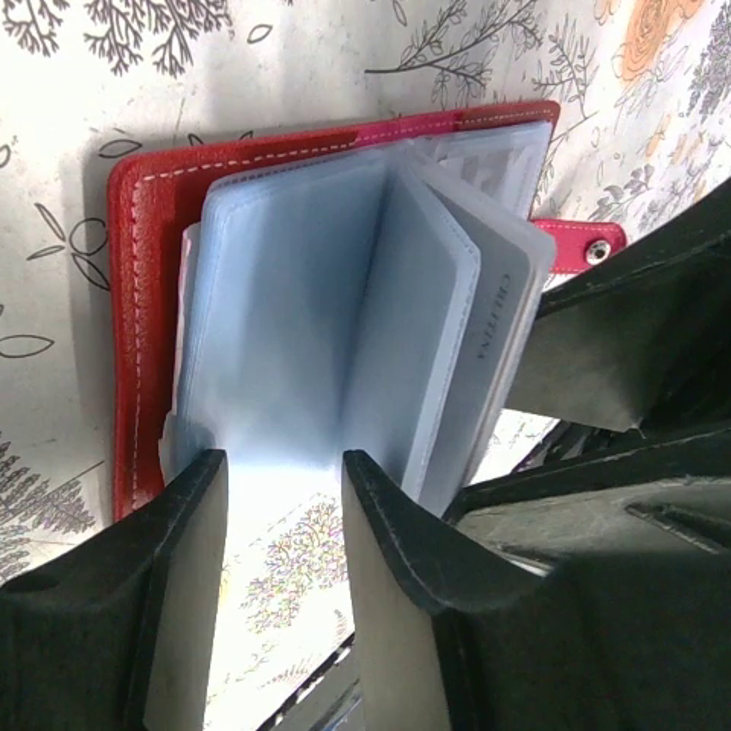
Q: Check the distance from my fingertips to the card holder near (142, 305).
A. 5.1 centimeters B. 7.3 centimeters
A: A
